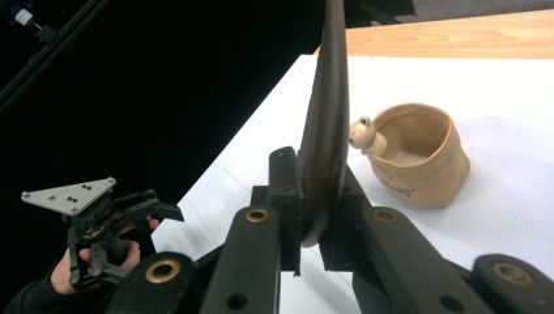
From the camera's viewpoint, the closer of the surface at (82, 164) and the surface at (365, 271) is the surface at (365, 271).
Along the camera's viewing axis, the surface at (161, 66) is 1.015 metres out.
The estimated depth of the surface at (135, 147) from the camera is 1.064 metres.
The surface at (82, 164) and the surface at (264, 34) sit about 0.851 metres from each other.
The estimated depth of the surface at (26, 143) from the camera is 0.913 metres.
Between the surface at (192, 28) and the surface at (264, 34), the one lying at greater depth is the surface at (264, 34).
